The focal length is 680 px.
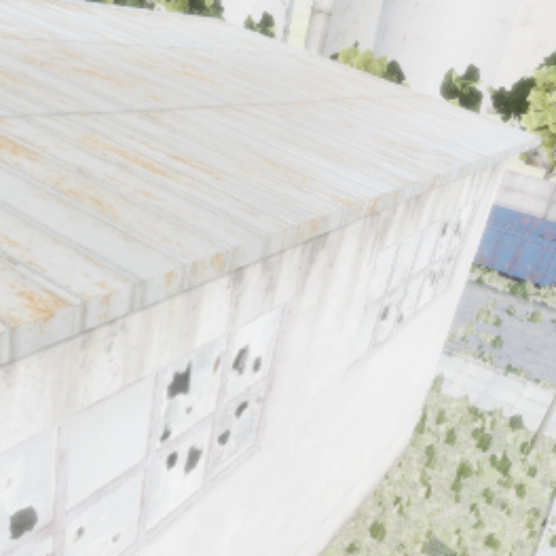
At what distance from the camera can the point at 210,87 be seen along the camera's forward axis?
9.98 metres

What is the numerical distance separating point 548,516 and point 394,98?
10.3m

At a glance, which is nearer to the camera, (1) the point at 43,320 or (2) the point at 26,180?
(1) the point at 43,320

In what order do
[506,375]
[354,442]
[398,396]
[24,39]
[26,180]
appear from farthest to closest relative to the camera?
[506,375]
[398,396]
[354,442]
[24,39]
[26,180]

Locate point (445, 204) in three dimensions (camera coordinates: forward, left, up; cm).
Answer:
(1167, -275, 115)

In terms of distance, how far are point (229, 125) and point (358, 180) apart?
173cm

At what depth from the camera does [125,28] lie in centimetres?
1265

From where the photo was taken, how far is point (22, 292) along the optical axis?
11.7ft

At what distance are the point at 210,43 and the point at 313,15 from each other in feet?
208

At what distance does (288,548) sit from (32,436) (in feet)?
24.9

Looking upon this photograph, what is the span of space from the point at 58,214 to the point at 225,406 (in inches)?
119

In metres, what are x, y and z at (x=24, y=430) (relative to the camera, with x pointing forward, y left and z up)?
(4.15, 1.62, -0.98)

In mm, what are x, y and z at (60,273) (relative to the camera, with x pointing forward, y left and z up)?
(3863, 1256, 8)

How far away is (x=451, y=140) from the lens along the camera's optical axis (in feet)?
38.3

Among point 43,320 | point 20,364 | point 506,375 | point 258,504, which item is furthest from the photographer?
point 506,375

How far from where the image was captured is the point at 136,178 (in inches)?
224

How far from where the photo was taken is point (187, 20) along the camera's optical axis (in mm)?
16286

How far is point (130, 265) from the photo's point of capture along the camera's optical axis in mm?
4214

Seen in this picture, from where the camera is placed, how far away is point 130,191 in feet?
17.6

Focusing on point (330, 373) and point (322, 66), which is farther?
point (322, 66)

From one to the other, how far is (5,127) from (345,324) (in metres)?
5.04

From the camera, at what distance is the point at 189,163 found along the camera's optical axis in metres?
6.46

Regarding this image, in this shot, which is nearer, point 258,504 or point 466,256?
point 258,504
